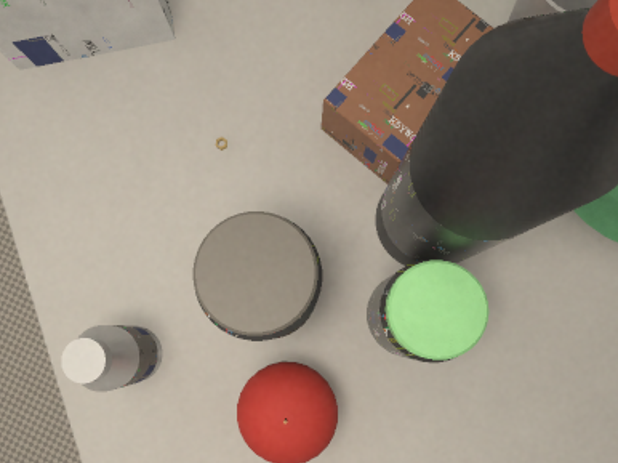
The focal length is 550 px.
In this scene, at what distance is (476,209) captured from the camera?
0.889ft

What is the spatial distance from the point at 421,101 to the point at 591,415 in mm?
288

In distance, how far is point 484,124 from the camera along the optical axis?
23.3 centimetres

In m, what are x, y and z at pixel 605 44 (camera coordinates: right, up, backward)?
(0.091, 0.057, -0.182)

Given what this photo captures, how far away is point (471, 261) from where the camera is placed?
0.476m

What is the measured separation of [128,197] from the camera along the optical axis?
0.483m

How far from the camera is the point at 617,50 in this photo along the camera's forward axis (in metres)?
0.180

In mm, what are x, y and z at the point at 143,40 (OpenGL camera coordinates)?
(-149, 169, -501)

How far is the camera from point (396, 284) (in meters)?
0.366

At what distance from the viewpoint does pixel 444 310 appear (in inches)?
14.24

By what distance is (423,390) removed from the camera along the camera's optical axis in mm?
455
